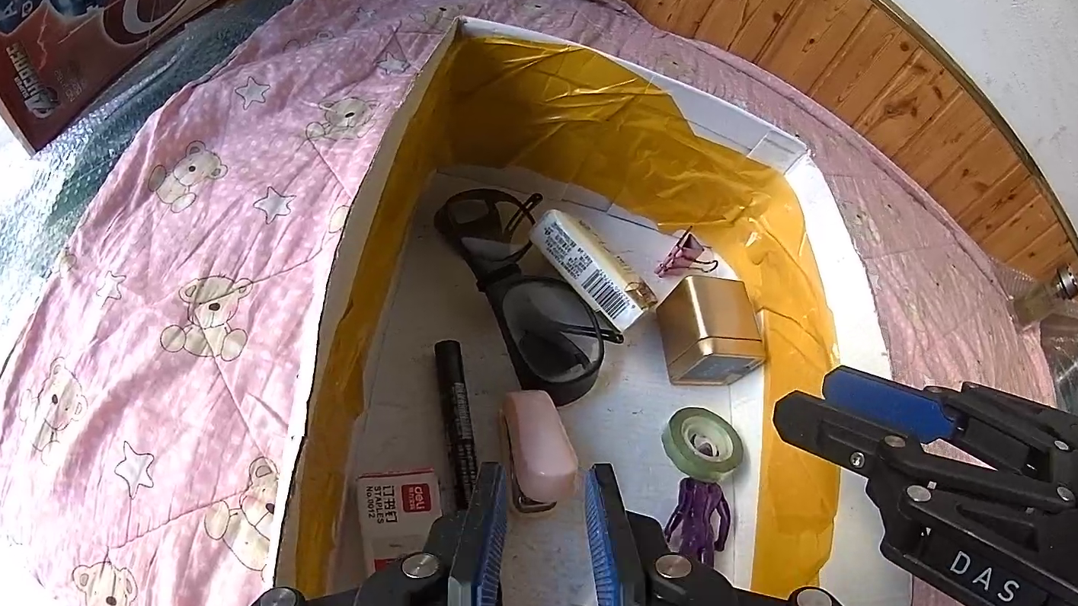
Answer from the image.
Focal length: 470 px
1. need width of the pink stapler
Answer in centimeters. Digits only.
2.9
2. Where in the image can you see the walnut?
No walnut visible.
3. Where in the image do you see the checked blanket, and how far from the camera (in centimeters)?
No checked blanket visible.
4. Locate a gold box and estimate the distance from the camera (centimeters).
(712, 326), 25.1 cm
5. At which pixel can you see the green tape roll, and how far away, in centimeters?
(701, 442), 26.1 cm
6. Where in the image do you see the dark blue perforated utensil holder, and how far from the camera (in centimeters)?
Not in frame.
